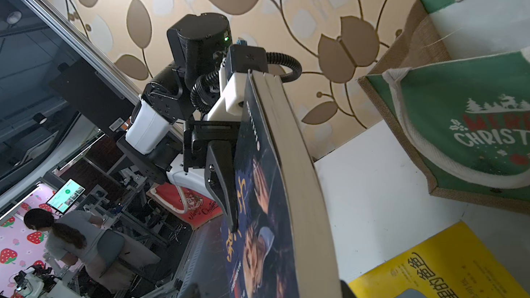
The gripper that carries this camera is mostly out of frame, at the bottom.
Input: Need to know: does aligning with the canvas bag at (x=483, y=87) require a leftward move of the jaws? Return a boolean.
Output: False
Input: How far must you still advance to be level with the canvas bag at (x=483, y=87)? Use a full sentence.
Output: The canvas bag at (x=483, y=87) lies ahead of the gripper tips, along the gripper axis, by 169 millimeters.
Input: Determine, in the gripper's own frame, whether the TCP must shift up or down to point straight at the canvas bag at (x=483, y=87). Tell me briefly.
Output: The gripper should go up.
